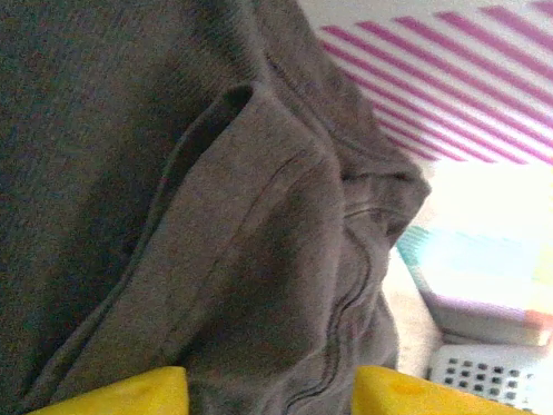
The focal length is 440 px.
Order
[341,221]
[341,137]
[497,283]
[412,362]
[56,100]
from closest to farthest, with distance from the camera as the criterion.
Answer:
[56,100] < [341,221] < [341,137] < [497,283] < [412,362]

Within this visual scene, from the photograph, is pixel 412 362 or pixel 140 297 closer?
pixel 140 297

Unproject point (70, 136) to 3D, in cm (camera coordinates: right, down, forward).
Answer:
(-3.7, -1.3, 7.7)

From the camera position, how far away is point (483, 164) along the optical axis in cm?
19.8

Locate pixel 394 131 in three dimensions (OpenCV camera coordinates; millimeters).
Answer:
(52, -33, 193)

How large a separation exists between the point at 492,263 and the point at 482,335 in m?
0.18

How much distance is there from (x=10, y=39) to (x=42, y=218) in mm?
30

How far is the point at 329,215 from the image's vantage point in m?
0.12

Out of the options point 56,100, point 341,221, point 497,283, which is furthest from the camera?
point 497,283

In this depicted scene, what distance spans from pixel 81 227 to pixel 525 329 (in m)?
0.45

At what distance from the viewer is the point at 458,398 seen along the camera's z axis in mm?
73

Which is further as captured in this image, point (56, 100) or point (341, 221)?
point (341, 221)

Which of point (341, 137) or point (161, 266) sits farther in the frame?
point (341, 137)

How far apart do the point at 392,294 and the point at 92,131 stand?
26.0 cm

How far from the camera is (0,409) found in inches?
2.89

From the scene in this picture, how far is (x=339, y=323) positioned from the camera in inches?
6.37

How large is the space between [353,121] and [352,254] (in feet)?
0.17

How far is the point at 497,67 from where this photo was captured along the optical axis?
14.4cm

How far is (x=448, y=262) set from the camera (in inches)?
13.06

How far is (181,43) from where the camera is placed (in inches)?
3.90

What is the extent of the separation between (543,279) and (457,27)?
243 mm

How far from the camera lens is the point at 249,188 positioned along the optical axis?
0.11 m

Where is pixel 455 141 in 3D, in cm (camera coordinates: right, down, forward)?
(7.6, -2.8, 18.9)
